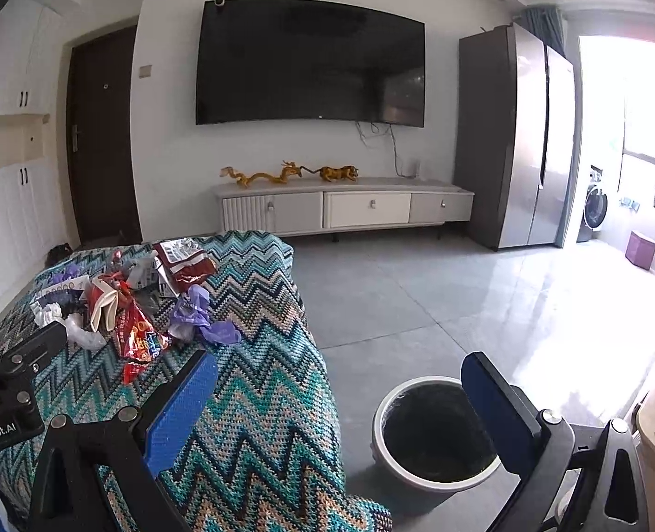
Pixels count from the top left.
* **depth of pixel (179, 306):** 0.30 m.
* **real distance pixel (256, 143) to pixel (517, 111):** 1.71 m.
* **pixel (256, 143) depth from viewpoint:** 1.63 m.
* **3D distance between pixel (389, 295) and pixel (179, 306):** 1.10 m.
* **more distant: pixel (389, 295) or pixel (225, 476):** Pixel (389, 295).
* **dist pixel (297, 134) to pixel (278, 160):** 0.21 m.
